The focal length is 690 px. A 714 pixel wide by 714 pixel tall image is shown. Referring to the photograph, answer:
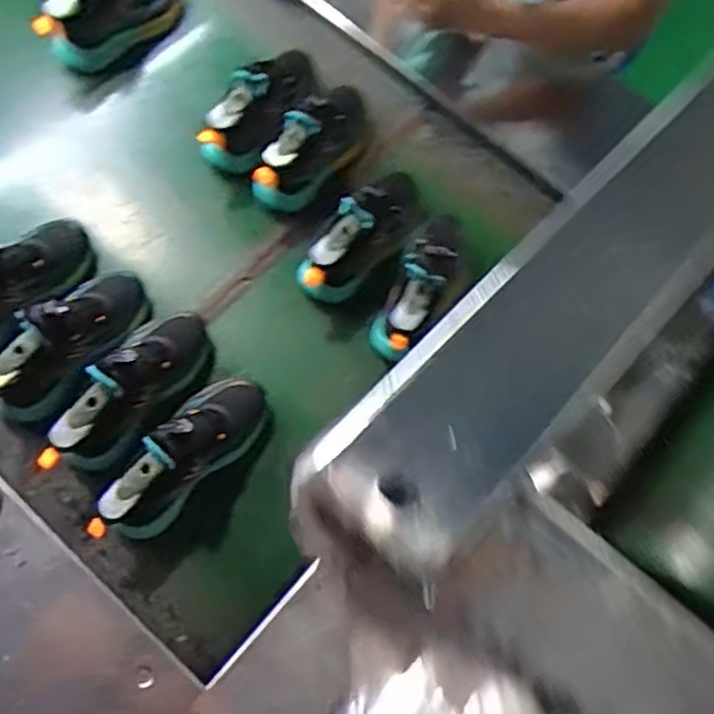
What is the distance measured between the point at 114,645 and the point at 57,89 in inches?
30.13

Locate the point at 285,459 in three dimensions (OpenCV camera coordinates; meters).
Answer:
(-0.084, 0.120, 0.810)

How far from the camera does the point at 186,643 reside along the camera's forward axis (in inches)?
31.37

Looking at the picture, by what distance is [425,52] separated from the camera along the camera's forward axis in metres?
1.135

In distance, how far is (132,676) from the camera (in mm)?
734

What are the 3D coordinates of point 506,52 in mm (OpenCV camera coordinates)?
(265, -542, 1233)

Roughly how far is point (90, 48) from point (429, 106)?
0.534 metres

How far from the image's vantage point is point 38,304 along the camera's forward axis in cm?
79.3

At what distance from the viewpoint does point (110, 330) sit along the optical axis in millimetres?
853

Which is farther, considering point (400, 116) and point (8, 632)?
point (400, 116)

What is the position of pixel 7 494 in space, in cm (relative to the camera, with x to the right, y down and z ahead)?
(-39.4, 15.5, 78.3)

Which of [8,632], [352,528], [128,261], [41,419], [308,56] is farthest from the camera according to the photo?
[308,56]

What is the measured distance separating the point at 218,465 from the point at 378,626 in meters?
0.647

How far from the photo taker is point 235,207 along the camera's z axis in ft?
3.201

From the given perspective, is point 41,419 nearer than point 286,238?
Yes

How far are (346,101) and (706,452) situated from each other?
85.6cm

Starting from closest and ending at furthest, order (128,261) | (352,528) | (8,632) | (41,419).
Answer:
(352,528) → (8,632) → (41,419) → (128,261)

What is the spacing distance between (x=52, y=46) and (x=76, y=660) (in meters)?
0.880

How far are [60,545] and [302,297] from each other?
16.40 inches

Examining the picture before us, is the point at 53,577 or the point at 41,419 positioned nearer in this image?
the point at 53,577

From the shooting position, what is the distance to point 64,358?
2.604 ft

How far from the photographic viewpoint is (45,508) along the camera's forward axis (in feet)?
2.698

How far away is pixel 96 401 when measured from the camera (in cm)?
75.6
